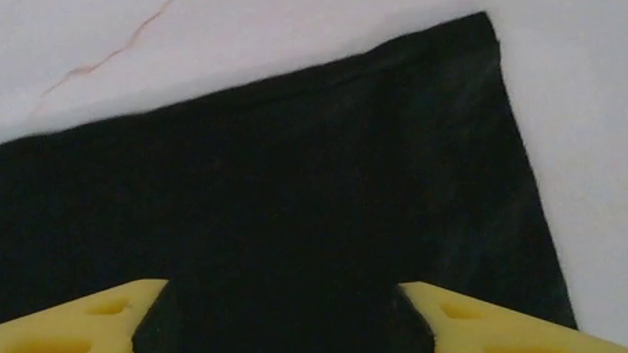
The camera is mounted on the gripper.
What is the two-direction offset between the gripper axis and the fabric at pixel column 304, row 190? Go 0.008 meters right and 0.037 meters down.
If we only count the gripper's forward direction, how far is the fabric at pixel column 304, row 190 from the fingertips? Still 0.089 meters.
